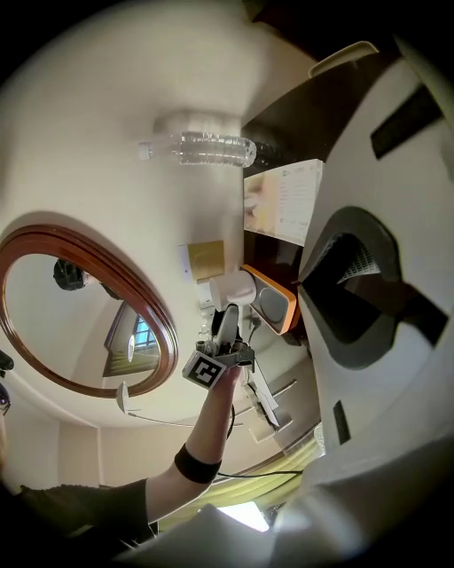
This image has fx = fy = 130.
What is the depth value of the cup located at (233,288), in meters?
0.284 meters.
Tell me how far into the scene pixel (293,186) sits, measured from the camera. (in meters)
0.155 meters.
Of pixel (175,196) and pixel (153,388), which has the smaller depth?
Pixel (175,196).
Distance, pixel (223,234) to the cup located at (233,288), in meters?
0.150 meters.
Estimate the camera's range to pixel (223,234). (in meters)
0.337 meters.
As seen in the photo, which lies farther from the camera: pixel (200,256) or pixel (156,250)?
Pixel (200,256).
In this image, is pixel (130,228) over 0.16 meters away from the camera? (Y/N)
Y.
